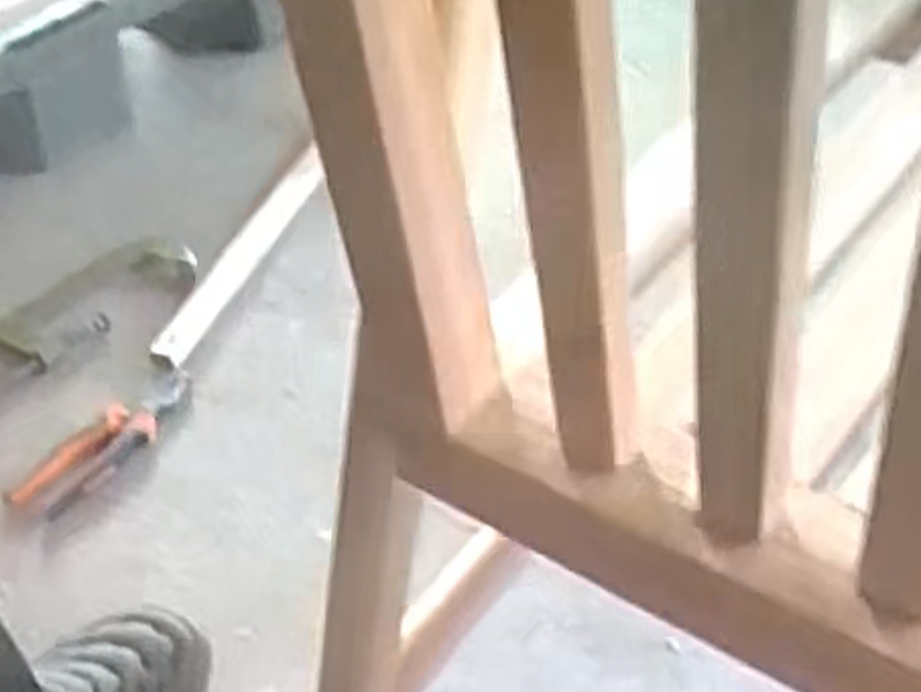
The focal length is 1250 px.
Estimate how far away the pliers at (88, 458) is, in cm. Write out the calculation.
Edge pixels: (17, 510), (191, 373)
Actual size parallel to the image plane ≈ 18.2 cm
Apparent size = √((191 - 17)² + (510 - 373)²) = 221 px
Distance from the camera = focal length × actual size / apparent size = 1250 × 18.2 / 221 = 102.9 cm
